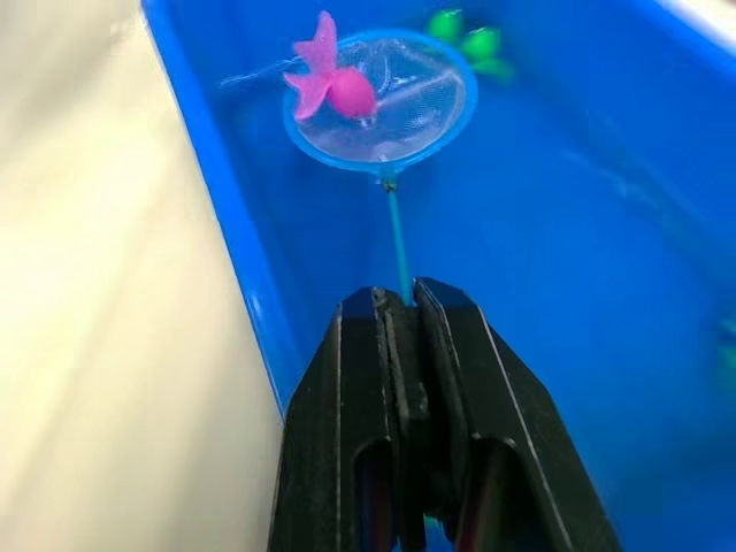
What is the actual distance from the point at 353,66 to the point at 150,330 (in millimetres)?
150

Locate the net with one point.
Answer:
(380, 105)

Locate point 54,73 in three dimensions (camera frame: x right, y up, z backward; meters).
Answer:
(-0.234, 0.148, -0.332)

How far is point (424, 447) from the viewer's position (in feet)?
0.20

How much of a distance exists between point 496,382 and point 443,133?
0.411ft

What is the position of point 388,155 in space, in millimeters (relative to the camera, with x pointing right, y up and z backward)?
(7, 42, -164)

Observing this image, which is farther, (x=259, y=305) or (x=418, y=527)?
(x=259, y=305)

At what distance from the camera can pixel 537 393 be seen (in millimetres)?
61

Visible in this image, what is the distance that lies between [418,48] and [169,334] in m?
0.17

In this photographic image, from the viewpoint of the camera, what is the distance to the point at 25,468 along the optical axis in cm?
18.5

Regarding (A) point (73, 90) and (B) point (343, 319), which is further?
(A) point (73, 90)

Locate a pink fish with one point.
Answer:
(328, 82)

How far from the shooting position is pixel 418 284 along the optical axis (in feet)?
0.29

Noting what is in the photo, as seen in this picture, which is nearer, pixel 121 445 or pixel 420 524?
pixel 420 524

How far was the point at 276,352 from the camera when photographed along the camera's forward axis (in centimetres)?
11.2

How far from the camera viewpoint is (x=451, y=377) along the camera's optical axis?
6.2 centimetres

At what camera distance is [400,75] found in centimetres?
18.1

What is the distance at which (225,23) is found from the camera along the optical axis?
0.730 ft
